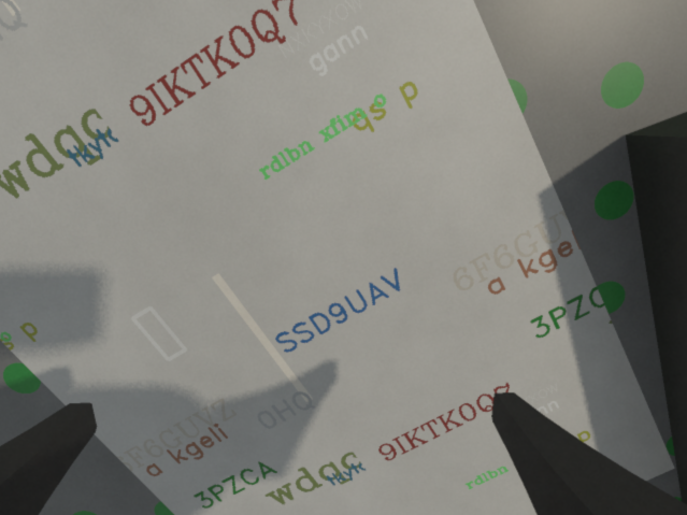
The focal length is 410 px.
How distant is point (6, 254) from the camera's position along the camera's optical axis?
0.148 metres

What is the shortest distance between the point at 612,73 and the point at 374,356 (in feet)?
0.431

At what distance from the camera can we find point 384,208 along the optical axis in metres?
0.147

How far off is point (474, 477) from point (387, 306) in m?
0.097

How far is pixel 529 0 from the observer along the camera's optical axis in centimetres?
12.8

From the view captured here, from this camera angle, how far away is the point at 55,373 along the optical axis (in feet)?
0.537

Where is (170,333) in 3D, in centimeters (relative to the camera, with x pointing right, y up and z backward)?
(-6.8, -3.0, -16.0)

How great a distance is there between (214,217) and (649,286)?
16.9cm

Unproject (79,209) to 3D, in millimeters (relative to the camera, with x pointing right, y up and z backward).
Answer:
(-93, 17, -143)

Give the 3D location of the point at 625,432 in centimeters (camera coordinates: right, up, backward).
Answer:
(12.6, -7.9, -18.3)

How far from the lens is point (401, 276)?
6.12 inches

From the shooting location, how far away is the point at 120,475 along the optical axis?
181 millimetres

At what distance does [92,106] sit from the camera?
13.3 centimetres

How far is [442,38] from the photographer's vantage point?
13.0 centimetres

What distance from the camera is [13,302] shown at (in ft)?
0.504
